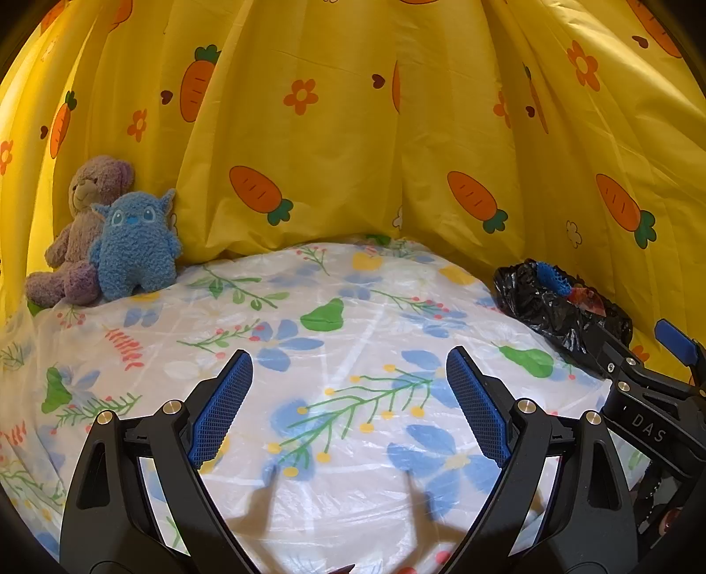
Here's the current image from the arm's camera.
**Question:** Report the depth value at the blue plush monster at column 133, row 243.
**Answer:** Approx. 0.36 m

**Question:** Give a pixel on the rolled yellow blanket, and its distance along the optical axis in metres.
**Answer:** Not in frame

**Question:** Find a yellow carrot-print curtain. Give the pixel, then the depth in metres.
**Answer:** column 353, row 133, 0.47 m

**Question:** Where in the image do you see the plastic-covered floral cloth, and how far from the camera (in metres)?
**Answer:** column 336, row 353, 0.30 m

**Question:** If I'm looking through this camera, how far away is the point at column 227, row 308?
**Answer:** Approx. 0.38 m

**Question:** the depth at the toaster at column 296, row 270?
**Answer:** Not found

